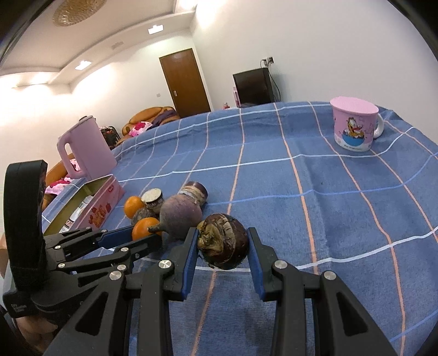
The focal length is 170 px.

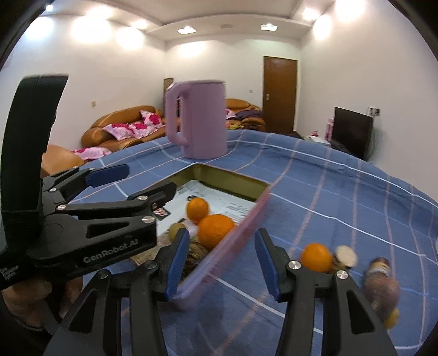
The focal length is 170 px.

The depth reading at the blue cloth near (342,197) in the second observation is 11 in.
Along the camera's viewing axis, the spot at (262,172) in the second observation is 15 in out.
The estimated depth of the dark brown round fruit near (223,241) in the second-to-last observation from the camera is 4 in.
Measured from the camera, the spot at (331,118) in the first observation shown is 12 in away.
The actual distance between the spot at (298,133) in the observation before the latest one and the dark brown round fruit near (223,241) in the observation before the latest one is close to 13 in.
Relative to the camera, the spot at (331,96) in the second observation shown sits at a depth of 73 in.
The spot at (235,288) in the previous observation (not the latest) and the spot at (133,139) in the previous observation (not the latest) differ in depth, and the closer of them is the spot at (235,288) in the previous observation (not the latest).
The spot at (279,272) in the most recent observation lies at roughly 3 in from the camera.
